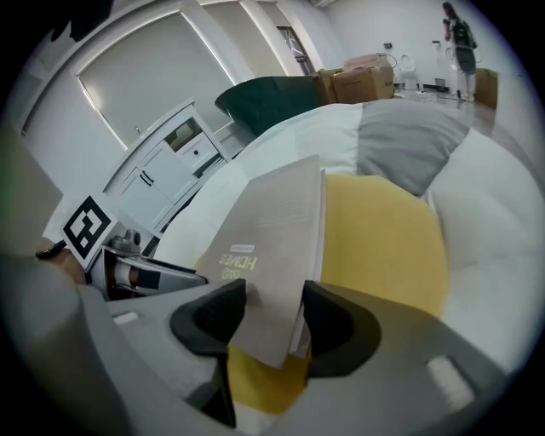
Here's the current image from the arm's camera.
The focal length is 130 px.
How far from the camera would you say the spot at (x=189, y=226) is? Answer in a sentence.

From the viewpoint of this photo, the spot at (x=189, y=226) is 355 millimetres away.

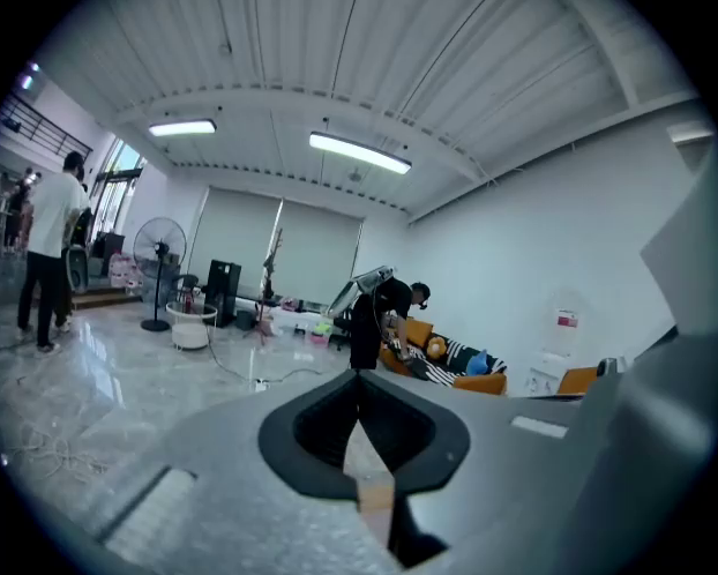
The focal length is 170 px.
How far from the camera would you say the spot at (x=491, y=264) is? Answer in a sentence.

From the viewpoint of this photo, the spot at (x=491, y=264) is 1920 millimetres away.

